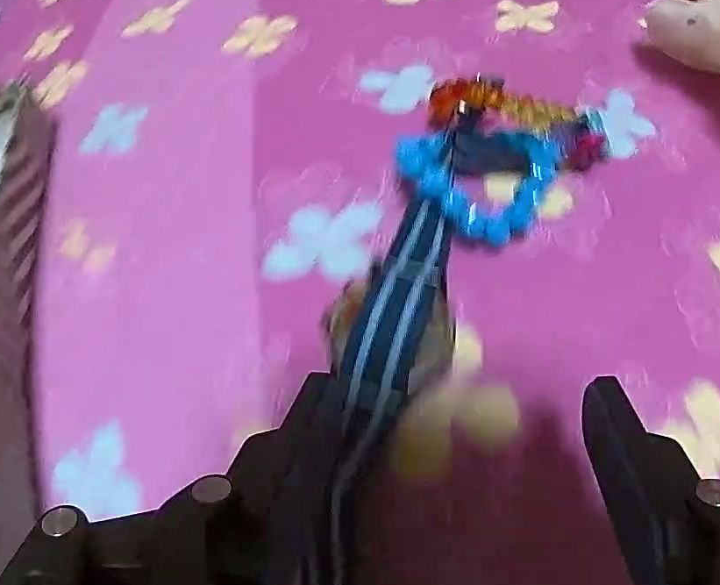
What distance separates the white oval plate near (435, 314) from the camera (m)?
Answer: I don't see a white oval plate.
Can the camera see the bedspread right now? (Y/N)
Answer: Y.
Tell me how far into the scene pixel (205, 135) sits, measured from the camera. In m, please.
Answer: 0.231 metres.
